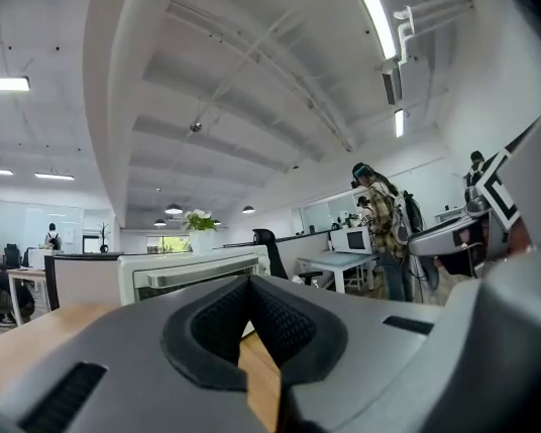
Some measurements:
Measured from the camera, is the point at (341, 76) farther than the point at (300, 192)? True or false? false
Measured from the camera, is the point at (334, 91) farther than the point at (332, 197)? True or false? false
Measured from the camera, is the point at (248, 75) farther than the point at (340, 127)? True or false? false
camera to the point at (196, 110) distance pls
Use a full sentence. The distance between the lens and the point at (196, 110) is 7.6 feet.
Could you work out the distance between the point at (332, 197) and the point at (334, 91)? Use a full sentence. distance from the point at (332, 197) to the point at (334, 91) is roughly 11.4 feet
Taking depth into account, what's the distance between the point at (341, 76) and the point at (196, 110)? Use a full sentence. The direct distance between the point at (341, 76) and the point at (196, 110) works out to 9.1 feet.
